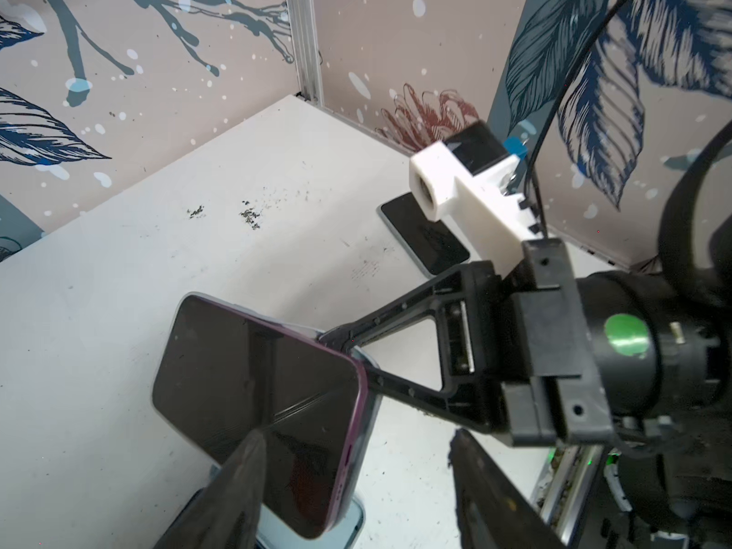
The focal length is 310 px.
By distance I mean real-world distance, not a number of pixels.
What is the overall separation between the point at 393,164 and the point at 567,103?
0.871ft

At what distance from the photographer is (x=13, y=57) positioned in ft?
1.21

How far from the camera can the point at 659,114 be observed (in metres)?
0.37

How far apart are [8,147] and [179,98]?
244 millimetres

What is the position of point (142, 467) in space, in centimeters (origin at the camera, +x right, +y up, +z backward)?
(-23.0, -18.4, -31.2)

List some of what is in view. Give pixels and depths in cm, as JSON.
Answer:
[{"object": "phone", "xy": [251, 395], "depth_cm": 15.7}]

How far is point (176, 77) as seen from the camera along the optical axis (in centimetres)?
51.6

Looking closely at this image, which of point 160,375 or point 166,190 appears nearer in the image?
point 160,375

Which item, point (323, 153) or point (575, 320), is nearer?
point (575, 320)

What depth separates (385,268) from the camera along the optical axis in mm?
446

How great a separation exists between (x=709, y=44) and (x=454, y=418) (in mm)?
441

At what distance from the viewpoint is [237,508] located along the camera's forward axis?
7.3cm

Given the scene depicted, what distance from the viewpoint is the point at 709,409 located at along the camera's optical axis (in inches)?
4.71

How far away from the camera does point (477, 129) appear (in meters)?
0.17

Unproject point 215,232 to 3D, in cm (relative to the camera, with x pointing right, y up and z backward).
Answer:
(-23.7, 6.3, -47.6)

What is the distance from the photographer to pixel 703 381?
11.7 centimetres

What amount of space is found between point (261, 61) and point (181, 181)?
28.7 cm
